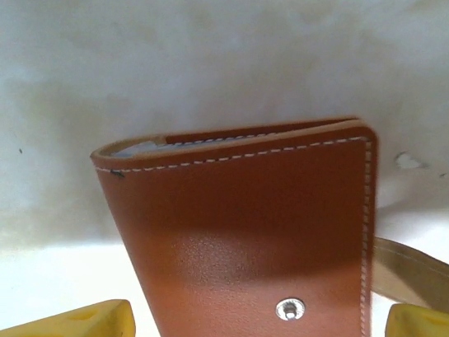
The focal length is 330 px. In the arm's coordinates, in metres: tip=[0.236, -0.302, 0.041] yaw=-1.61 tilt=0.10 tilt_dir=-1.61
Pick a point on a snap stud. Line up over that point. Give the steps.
Snap stud: at (290, 309)
Going straight down, the gripper lands at: (259, 308)
Offset right in the picture ≈ 0.009 m
Offset up in the picture ≈ -0.002 m
Picture right, in the arm's axes = (cos(yaw), sin(yaw)) = (cos(-1.61), sin(-1.61)) = (-0.039, -0.999)
Picture up, in the arm's axes = (-sin(yaw), cos(yaw)) = (0.999, -0.039)
Move = offset right · picture right + offset up · picture up = 0.009 · (-0.039, -0.999) + (-0.002) · (0.999, -0.039) = (-0.002, -0.009) m
New position = tip + move = (0.236, -0.302) + (-0.002, -0.009) = (0.234, -0.311) m
Distance to move = √((-0.002)² + (-0.009)²) = 0.009 m
Lined up already (within 0.02 m)? 0.009 < 0.02, so yes
